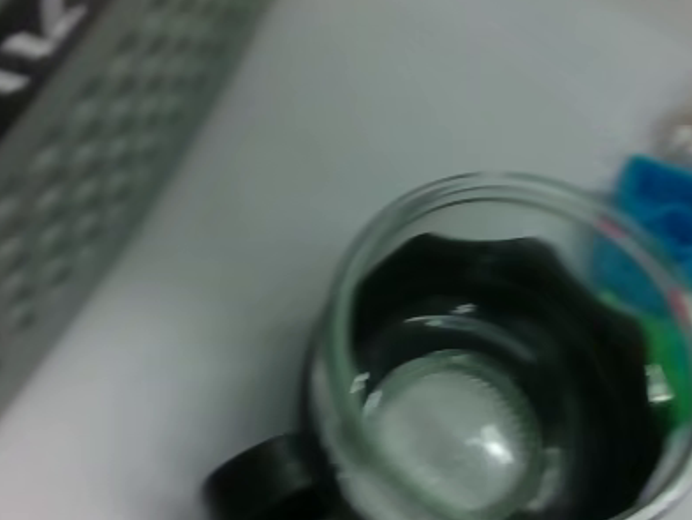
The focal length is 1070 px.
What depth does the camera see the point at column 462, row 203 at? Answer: Approximately 0.213 m.
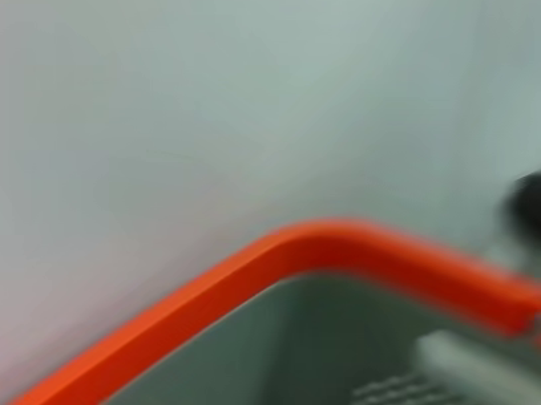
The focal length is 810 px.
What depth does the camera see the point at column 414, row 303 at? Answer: Approximately 0.369 m.
